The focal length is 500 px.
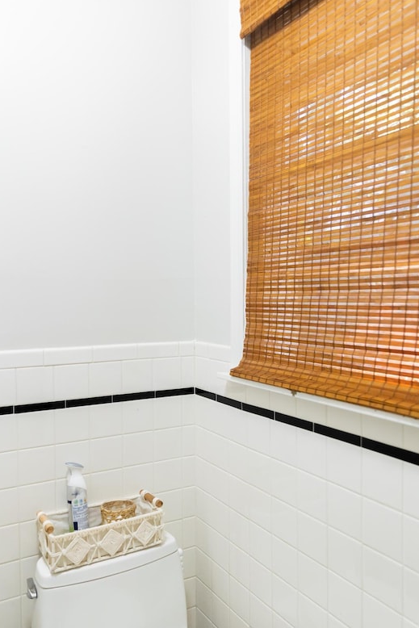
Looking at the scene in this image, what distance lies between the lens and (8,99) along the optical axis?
56.6 inches

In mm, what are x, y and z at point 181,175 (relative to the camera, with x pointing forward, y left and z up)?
(1739, 99, 481)

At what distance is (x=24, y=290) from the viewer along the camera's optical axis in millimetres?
1470

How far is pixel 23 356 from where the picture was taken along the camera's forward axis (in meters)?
1.46

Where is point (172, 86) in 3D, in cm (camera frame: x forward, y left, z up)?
(171, 13, 78)

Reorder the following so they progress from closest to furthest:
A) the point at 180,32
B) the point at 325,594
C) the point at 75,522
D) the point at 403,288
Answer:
the point at 403,288 → the point at 325,594 → the point at 75,522 → the point at 180,32

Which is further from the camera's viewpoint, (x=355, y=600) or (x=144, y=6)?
(x=144, y=6)

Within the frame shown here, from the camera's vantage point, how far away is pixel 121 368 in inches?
63.9

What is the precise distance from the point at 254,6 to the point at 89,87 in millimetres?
551

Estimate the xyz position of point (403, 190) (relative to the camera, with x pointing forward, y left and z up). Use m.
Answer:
(0.99, -0.38, 0.24)

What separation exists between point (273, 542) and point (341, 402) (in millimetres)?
527

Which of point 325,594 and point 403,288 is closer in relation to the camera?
point 403,288

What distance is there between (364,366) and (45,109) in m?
1.18

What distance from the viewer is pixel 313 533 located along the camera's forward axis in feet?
4.04

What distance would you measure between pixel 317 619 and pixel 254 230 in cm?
102

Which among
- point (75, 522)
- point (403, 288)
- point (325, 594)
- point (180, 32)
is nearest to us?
point (403, 288)

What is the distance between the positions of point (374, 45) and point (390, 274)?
1.57 ft

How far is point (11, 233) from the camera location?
4.75 feet

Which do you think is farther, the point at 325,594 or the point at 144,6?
the point at 144,6

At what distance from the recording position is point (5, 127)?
1.44 metres

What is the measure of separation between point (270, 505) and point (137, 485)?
1.61ft

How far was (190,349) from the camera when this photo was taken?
1.76 metres

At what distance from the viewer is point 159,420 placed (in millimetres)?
1700
